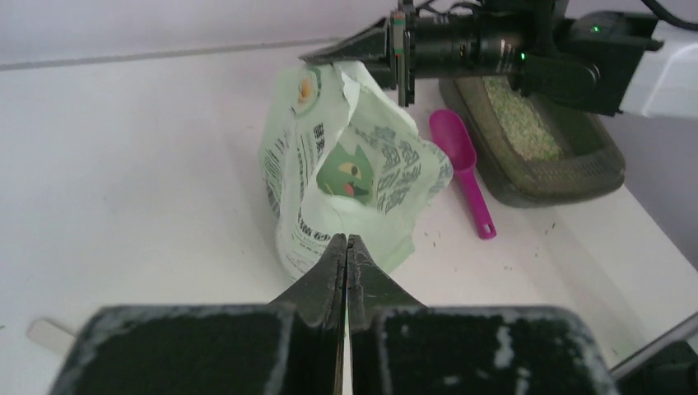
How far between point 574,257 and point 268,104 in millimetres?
564

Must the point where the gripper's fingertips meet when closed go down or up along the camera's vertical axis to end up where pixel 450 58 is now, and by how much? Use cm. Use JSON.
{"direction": "up", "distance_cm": 14.2}

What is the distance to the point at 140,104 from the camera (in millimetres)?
535

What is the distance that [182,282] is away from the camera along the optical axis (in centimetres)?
42.4

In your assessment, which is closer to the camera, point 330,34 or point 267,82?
point 267,82

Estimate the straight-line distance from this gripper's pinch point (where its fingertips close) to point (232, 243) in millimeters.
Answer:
349

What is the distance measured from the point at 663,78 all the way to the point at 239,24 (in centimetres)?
60.4

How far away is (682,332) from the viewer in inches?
21.47

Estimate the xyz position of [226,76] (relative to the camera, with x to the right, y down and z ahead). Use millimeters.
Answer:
(-212, -209, 601)

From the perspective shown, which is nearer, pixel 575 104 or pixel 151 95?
pixel 575 104

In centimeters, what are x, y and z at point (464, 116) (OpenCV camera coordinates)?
(19.5, -14.2, 60.5)

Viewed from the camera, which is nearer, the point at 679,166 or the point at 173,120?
the point at 173,120

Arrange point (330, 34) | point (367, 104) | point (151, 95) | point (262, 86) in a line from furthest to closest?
point (330, 34) → point (262, 86) → point (151, 95) → point (367, 104)

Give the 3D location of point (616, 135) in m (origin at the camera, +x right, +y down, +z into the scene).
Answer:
(0.554, -0.133, 0.732)

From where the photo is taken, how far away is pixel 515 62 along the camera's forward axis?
301mm

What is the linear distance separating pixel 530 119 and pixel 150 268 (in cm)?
70.8

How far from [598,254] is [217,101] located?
2.227ft

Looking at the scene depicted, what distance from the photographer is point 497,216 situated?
57.8cm

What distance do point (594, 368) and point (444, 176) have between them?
0.219 meters

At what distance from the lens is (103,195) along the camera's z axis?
454 millimetres

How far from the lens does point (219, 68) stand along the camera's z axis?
0.606 metres

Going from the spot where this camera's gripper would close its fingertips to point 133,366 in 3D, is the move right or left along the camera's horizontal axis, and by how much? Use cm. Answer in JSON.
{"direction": "left", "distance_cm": 1.8}

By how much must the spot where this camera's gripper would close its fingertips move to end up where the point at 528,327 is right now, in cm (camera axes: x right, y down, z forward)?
(1.8, -0.6, -11.7)

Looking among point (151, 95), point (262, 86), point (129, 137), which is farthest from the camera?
point (262, 86)

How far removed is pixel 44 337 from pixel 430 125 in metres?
0.575

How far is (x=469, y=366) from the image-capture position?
0.031 metres

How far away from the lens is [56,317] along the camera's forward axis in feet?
1.242
